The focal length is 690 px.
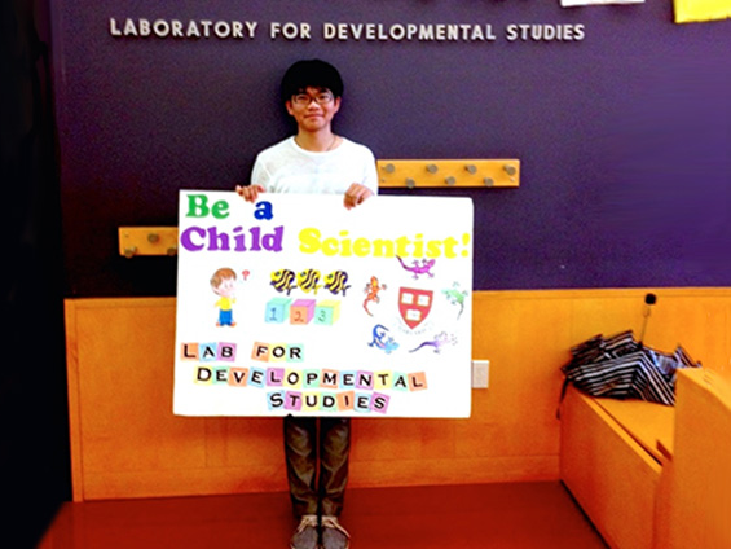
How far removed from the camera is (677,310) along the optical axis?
2336 millimetres

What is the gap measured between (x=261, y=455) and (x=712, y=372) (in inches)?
56.5

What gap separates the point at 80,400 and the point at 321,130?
1.17 meters

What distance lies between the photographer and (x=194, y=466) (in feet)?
7.52

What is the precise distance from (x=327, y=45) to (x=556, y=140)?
0.80 meters

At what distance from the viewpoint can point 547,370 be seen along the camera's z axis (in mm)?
2352

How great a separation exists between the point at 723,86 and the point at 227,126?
1.60 meters

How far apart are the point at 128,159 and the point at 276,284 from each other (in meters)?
0.67

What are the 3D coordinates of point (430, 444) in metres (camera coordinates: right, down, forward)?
(0.22, 0.58, 2.35)

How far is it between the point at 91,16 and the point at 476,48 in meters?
1.18

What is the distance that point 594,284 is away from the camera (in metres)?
2.32

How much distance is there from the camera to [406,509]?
7.25ft

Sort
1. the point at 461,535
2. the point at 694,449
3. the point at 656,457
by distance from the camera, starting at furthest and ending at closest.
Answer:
the point at 461,535, the point at 656,457, the point at 694,449

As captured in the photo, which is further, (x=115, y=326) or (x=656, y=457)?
(x=115, y=326)

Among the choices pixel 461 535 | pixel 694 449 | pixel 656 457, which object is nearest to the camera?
pixel 694 449

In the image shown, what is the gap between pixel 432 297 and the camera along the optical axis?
1908mm

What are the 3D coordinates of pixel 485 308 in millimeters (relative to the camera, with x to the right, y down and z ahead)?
(403, 115, 2298)

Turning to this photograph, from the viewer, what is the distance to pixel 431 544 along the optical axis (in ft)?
6.60

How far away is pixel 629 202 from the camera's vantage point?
2.31 meters

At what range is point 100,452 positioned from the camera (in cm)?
225

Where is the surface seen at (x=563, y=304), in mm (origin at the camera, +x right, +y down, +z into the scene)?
(667, 102, 2314)

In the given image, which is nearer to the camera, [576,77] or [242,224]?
[242,224]
